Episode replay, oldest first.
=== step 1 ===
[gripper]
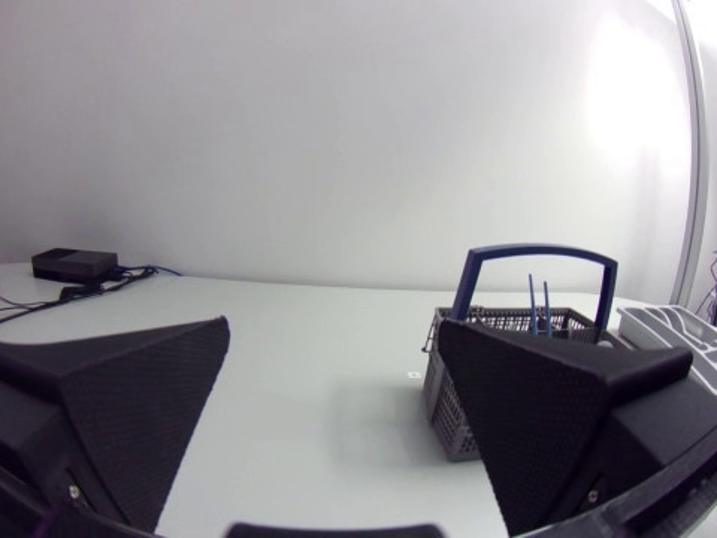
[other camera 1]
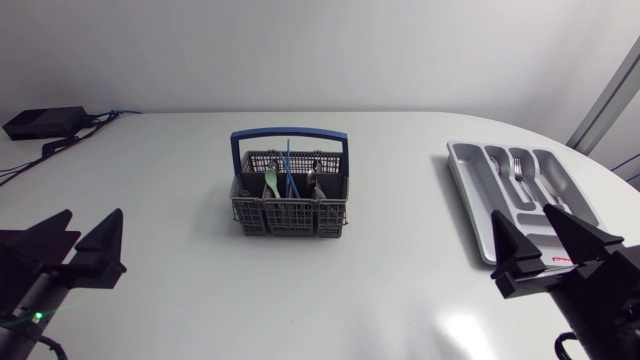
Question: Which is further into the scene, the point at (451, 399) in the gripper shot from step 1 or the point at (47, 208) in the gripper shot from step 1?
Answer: The point at (47, 208) in the gripper shot from step 1.

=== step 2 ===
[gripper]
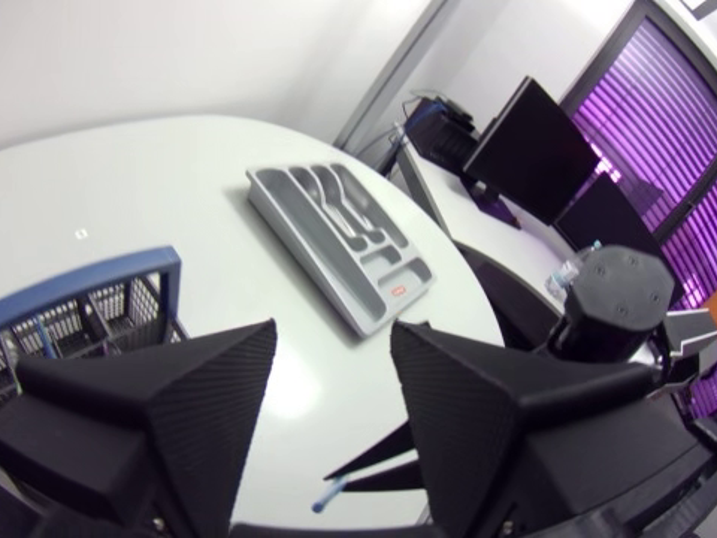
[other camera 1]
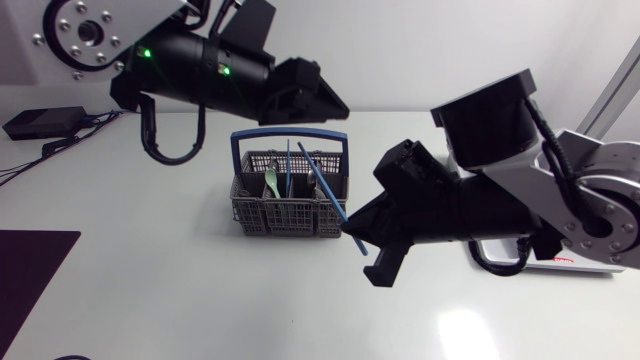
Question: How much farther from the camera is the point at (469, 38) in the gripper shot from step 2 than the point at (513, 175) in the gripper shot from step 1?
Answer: 76.7 cm.

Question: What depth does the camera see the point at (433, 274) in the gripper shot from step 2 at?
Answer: 72.6 cm.

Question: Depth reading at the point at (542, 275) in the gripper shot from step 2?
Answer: 129.7 cm.

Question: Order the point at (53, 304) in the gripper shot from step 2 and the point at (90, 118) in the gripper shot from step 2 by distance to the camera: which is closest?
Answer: The point at (53, 304) in the gripper shot from step 2.

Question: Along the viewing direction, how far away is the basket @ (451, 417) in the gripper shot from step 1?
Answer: 30.9 cm.

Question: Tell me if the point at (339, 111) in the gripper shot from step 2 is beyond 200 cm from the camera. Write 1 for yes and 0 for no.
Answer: 0

